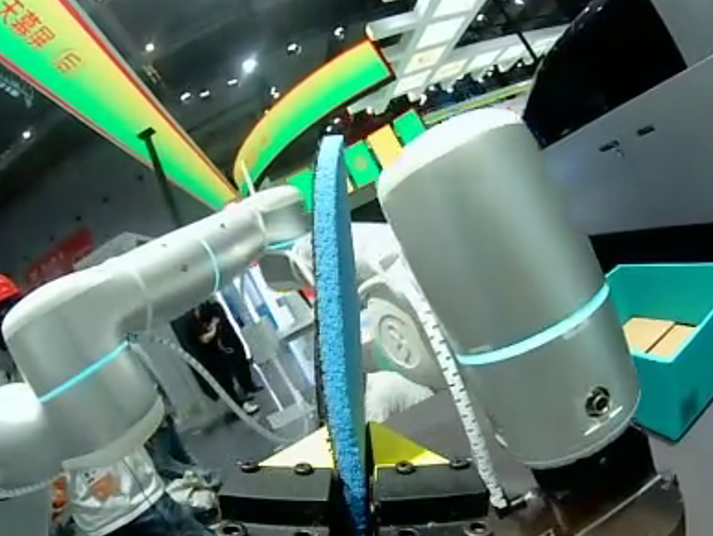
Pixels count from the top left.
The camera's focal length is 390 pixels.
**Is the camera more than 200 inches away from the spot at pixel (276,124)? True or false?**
True.

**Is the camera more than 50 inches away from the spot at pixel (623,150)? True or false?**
True.

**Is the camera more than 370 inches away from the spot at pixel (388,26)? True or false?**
False.

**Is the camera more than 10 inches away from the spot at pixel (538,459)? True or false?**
False.

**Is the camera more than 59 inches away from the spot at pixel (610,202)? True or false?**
True.

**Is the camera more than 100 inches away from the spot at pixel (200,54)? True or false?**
True.

